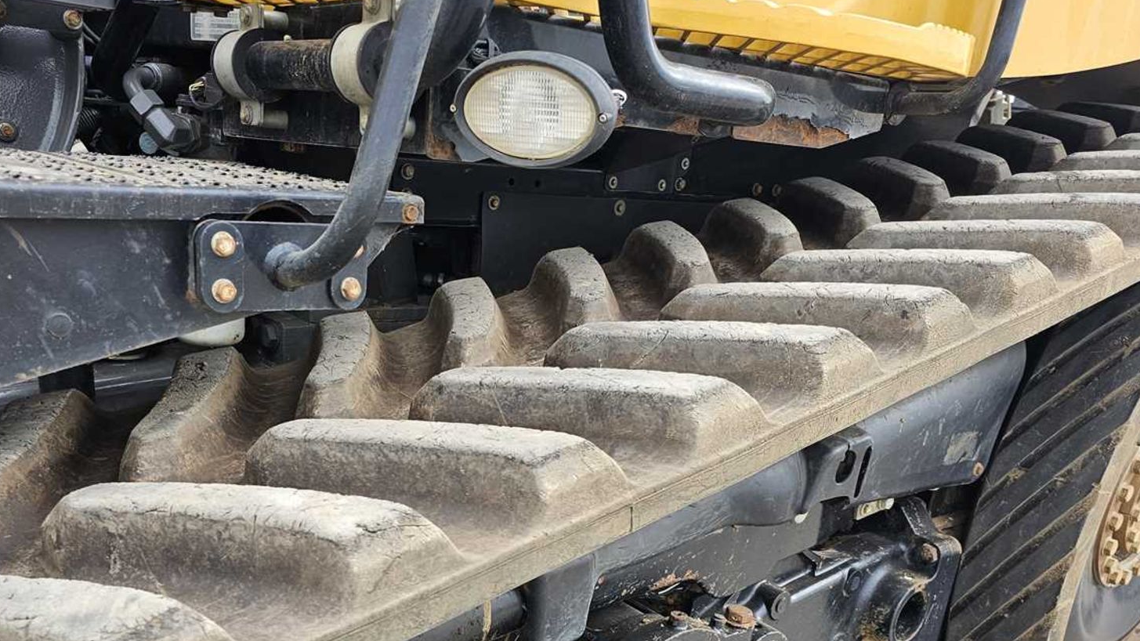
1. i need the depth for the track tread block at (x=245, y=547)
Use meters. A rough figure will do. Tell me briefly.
1.1 metres or so.
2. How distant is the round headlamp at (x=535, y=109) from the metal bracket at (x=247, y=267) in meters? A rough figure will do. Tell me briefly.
Close to 0.3 metres.
